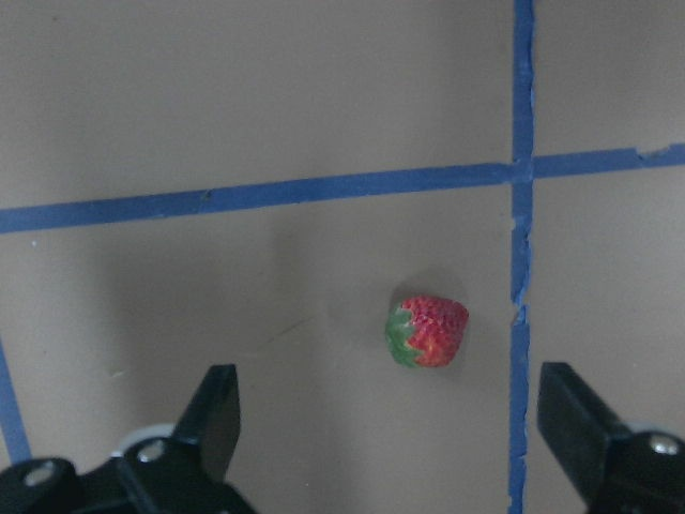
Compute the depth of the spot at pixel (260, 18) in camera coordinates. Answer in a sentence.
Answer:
The spot at pixel (260, 18) is at a depth of 19.8cm.
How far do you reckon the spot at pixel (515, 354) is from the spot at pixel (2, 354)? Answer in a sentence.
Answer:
The segment joining the spot at pixel (515, 354) and the spot at pixel (2, 354) has a length of 23.9cm.
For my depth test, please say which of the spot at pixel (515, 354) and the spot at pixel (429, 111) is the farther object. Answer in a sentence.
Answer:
Between the spot at pixel (515, 354) and the spot at pixel (429, 111), the more distant from the lens is the spot at pixel (515, 354).
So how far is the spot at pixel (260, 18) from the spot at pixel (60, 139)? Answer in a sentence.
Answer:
The vector from the spot at pixel (260, 18) to the spot at pixel (60, 139) has a length of 9.4cm.
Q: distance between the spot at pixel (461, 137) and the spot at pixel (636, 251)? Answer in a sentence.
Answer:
The direct distance between the spot at pixel (461, 137) and the spot at pixel (636, 251) works out to 10.6cm.
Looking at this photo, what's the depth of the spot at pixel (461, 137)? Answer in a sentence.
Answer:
The picture puts the spot at pixel (461, 137) at a depth of 21.9cm.
